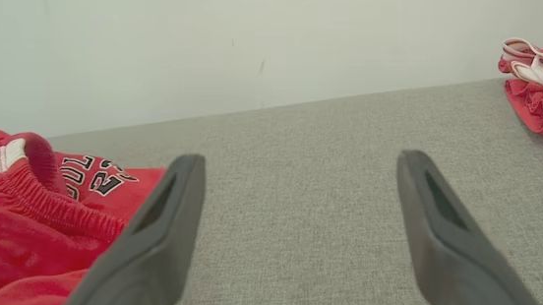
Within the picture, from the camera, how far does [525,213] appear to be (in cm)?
26.9

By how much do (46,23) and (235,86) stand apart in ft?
0.88

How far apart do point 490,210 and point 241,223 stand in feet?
0.51

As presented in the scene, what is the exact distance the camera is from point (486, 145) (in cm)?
34.2

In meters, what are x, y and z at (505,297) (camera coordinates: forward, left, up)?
(0.070, -0.036, -0.022)

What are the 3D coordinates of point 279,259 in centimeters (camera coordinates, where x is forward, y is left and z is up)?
(27.8, -0.6, -6.1)

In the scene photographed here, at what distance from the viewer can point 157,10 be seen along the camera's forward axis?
653 millimetres

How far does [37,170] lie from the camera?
30.8 centimetres

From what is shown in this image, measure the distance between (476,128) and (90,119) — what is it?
0.57 m

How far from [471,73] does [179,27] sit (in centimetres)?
39.5

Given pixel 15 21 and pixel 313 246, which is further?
pixel 15 21

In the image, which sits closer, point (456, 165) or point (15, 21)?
point (456, 165)

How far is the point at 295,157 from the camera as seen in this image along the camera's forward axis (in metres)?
0.38

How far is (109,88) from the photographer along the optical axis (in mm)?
714

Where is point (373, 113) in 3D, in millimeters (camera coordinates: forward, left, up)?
(434, -94, 36)

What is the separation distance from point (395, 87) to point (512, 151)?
1.082ft

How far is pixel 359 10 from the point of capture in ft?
2.00

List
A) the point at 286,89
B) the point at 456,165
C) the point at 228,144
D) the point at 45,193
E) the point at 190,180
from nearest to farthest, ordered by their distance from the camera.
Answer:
the point at 190,180 < the point at 45,193 < the point at 456,165 < the point at 228,144 < the point at 286,89

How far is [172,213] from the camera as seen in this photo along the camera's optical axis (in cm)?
9.2

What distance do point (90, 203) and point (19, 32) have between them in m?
0.48

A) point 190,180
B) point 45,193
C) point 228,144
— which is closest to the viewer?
point 190,180

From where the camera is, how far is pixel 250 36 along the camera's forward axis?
65.0 cm

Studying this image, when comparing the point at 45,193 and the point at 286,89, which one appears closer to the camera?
the point at 45,193
